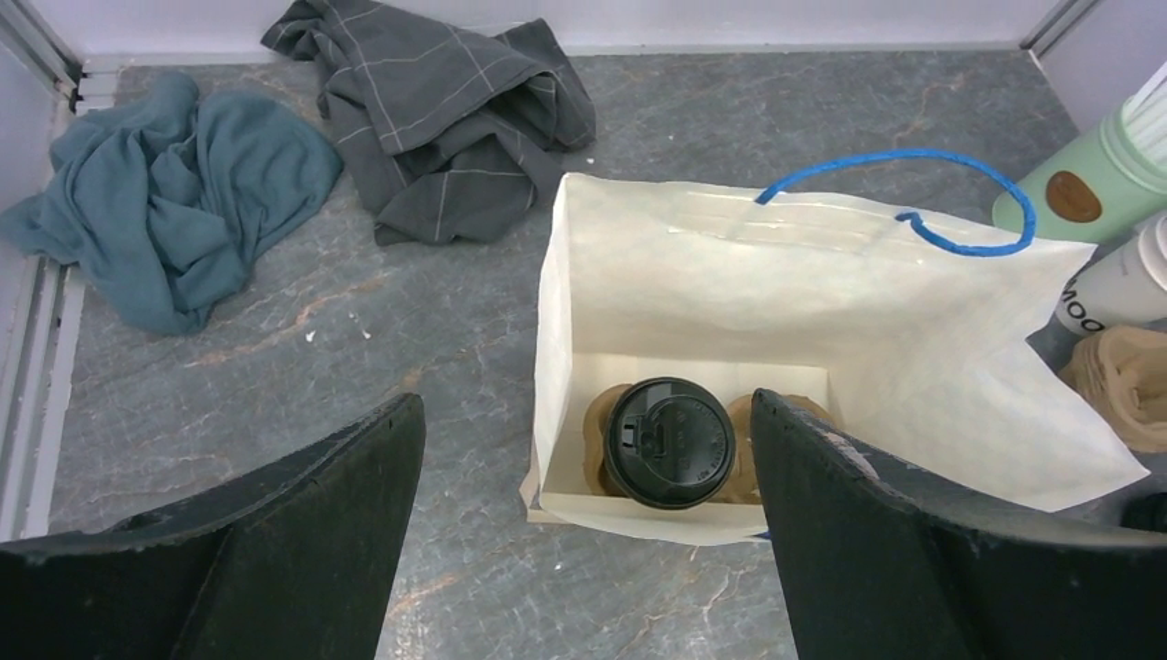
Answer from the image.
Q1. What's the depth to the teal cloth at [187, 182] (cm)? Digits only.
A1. 47.8

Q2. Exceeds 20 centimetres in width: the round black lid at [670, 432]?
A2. nope

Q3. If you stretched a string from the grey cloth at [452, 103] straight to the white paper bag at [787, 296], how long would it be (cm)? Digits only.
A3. 33.9

